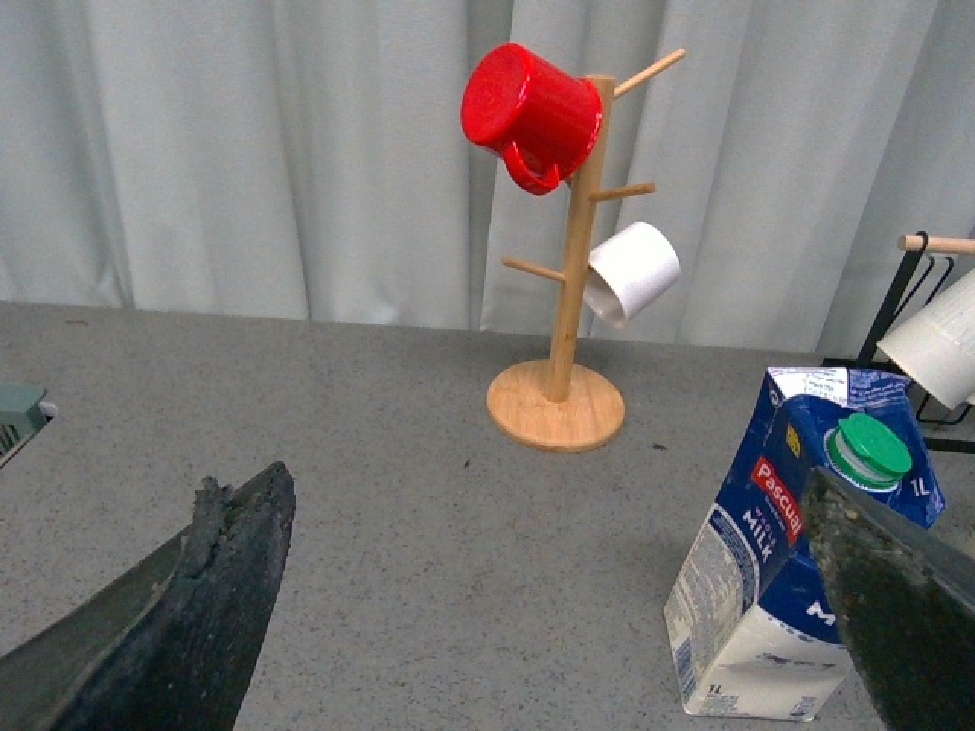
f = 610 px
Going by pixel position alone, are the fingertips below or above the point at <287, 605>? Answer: Above.
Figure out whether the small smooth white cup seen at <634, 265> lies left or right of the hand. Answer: Right.
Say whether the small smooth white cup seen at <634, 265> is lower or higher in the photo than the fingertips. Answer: Higher.
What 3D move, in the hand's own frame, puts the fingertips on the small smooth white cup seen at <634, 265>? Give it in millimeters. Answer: Right 111 millimeters, down 104 millimeters and forward 393 millimeters.
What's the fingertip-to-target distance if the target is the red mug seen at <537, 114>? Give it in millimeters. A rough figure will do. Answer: 328 millimeters.
